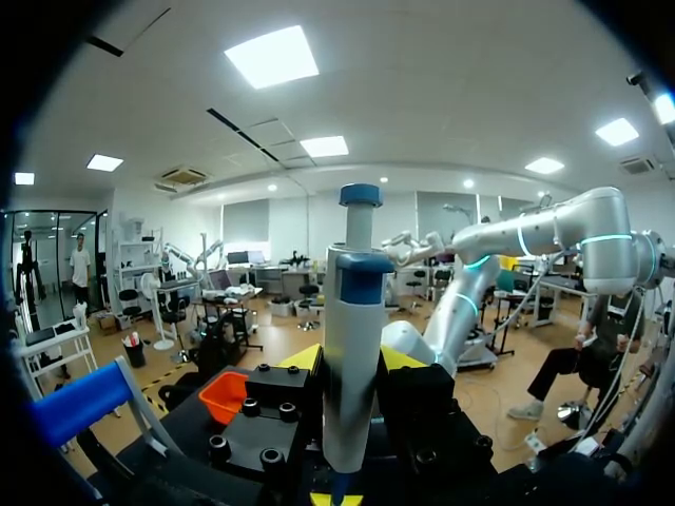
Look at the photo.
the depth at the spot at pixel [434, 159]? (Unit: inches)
The spot at pixel [434, 159] sits about 128 in away.
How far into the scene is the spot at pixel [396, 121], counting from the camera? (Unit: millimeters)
The spot at pixel [396, 121] sits about 2163 mm away.
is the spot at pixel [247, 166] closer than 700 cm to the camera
Yes
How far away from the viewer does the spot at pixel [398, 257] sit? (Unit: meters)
Its depth is about 1.69 m.
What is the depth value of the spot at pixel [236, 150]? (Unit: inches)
About 101 in from the camera.
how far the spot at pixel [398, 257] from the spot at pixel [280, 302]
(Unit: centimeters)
Close to 285 cm.
